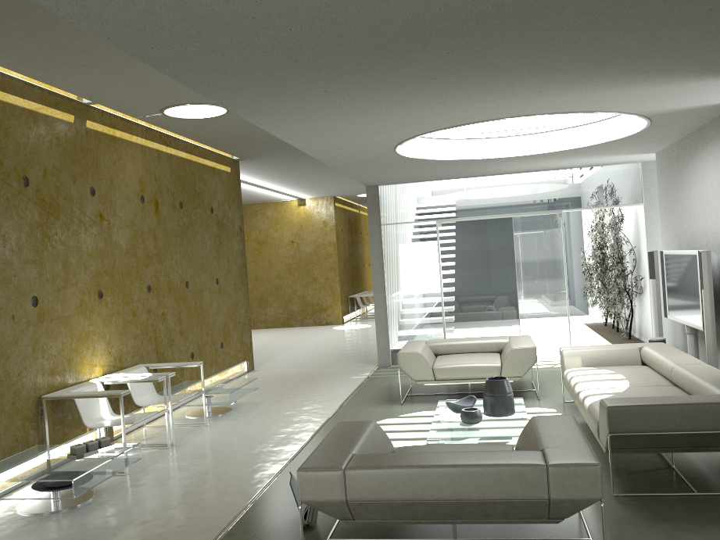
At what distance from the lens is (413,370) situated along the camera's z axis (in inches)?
295

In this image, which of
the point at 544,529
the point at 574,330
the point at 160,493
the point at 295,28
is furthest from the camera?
the point at 574,330

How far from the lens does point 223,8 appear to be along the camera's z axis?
2937 millimetres

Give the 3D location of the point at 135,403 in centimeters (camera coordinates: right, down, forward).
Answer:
(-216, 129, 670)

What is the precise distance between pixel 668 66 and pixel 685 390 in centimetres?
239

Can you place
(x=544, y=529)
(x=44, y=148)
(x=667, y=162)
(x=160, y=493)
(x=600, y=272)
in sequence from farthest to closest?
(x=600, y=272) → (x=667, y=162) → (x=44, y=148) → (x=160, y=493) → (x=544, y=529)

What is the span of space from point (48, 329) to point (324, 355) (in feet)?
21.6

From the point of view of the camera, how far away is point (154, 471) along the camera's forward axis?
5.66 meters

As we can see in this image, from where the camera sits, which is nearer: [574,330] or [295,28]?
[295,28]

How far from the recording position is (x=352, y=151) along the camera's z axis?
23.0 feet

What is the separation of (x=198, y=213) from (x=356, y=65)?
5715 mm

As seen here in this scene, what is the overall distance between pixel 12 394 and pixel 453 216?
6461 mm

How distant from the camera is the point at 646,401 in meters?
4.40

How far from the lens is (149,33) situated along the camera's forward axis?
3.18 m

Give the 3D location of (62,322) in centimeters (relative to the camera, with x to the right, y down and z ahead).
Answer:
(-262, 46, 613)

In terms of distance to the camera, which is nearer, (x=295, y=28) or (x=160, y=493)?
(x=295, y=28)

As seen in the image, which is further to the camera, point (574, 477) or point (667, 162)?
point (667, 162)

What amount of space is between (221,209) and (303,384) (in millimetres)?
2839

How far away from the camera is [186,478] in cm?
540

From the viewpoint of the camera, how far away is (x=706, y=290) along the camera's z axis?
20.1 feet

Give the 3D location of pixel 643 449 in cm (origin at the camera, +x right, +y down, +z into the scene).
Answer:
(184, 116, 448)

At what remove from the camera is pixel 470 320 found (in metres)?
10.1

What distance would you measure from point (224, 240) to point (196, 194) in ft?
3.53
